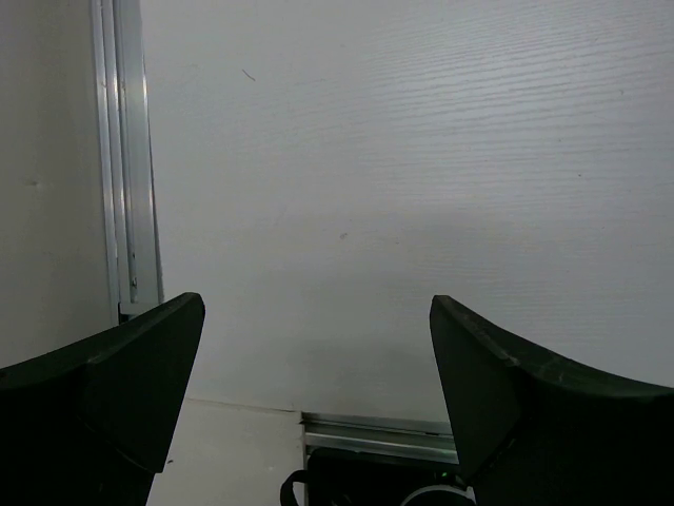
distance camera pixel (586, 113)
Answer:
Maybe 24.4cm.
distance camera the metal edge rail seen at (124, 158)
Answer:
Maybe 35.0cm.
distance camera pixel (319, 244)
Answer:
Maybe 29.4cm.
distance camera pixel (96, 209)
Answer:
Maybe 36.9cm.
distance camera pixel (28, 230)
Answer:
Maybe 31.6cm.
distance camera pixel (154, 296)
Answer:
Maybe 35.8cm.
